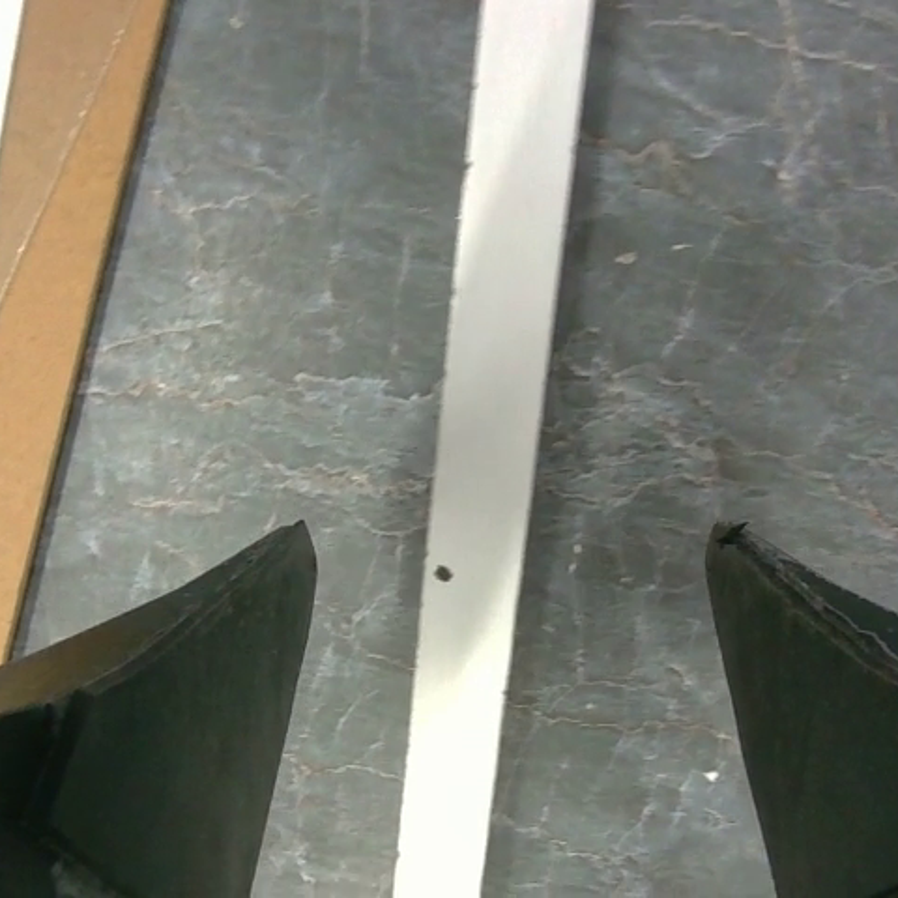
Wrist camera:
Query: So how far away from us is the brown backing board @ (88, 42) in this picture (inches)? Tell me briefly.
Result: Around 6.4 inches.
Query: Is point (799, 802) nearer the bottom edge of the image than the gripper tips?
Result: Yes.
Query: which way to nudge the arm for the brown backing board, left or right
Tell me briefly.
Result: Looks like left.
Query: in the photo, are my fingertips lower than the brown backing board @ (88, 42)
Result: Yes.
